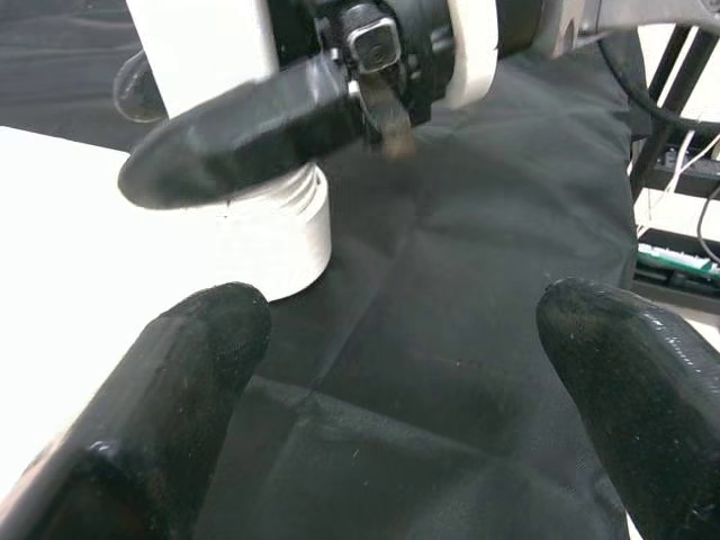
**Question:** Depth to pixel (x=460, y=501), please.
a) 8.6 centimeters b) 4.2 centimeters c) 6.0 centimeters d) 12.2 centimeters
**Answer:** d) 12.2 centimeters

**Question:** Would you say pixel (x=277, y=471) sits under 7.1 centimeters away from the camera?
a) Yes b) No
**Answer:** b) No

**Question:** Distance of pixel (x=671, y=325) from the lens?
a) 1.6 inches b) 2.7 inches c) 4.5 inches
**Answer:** b) 2.7 inches

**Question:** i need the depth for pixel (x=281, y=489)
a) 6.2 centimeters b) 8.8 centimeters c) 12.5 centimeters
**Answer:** c) 12.5 centimeters

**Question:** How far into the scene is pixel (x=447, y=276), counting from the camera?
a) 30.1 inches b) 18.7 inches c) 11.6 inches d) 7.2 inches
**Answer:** d) 7.2 inches

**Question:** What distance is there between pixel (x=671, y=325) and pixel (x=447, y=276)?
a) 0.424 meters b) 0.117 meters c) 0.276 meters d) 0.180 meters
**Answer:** b) 0.117 meters

